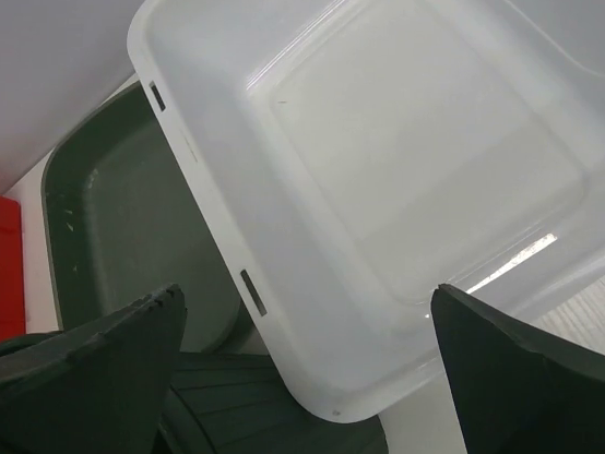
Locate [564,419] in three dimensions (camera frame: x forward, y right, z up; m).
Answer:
(0.071, 0.045, -0.033)

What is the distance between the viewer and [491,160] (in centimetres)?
38.2

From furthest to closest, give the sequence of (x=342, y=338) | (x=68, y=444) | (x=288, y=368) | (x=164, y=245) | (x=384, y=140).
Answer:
(x=164, y=245) > (x=384, y=140) > (x=342, y=338) > (x=288, y=368) > (x=68, y=444)

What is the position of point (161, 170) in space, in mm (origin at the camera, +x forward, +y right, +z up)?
(563, -185, 73)

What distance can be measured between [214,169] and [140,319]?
0.822ft

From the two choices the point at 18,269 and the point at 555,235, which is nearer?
the point at 555,235

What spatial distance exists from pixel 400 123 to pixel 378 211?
9.1cm

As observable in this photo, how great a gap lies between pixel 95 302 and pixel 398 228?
402 millimetres

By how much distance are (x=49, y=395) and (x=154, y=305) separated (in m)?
0.049

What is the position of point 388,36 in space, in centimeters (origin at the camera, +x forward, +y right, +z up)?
(45.5, 9.1, 20.2)

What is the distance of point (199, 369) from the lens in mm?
217

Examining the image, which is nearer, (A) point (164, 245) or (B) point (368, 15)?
(B) point (368, 15)

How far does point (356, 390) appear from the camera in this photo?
0.831ft

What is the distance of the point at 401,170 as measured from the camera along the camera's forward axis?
41.8 centimetres

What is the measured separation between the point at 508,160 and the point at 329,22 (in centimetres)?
25.6

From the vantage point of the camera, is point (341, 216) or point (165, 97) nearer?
point (165, 97)

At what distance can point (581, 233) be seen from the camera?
339 millimetres

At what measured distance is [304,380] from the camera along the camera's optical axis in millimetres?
265

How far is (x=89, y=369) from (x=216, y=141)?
0.323 meters

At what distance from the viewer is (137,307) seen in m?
0.117

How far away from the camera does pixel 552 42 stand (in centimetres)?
35.2

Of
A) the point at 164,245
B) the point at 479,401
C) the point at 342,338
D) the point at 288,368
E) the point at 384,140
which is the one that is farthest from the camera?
the point at 164,245

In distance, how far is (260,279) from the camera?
0.298 metres
